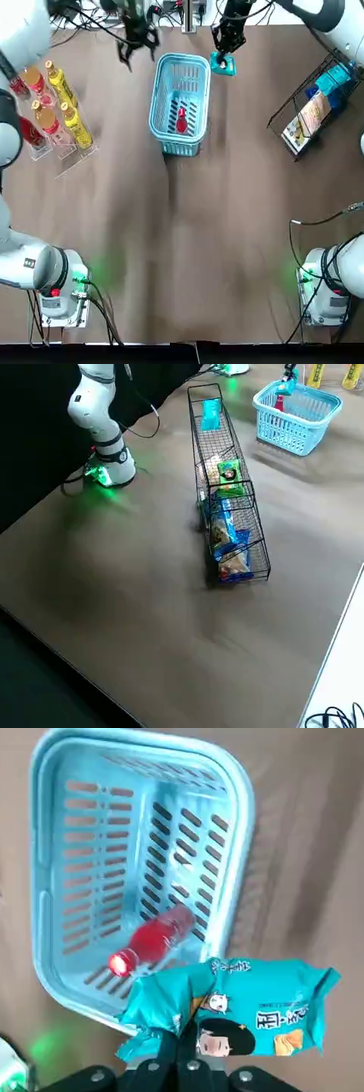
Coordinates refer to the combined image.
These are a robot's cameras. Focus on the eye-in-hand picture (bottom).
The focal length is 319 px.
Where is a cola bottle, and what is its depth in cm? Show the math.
Pixel: (151, 939)
Opposite edges: (137, 928), (165, 956)
Span in pixels = √((165 - 137)² + (956 - 928)²) = 40 px
Physical span ≈ 5.1 cm
Distance = focal length · physical span / span in pixels = 319 · 5.1 / 40 = 40.7 cm
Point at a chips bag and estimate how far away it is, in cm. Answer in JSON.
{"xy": [233, 1012], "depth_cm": 15.0}
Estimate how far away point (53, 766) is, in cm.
31.5
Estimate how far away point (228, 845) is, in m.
0.275
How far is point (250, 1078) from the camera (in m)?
0.100
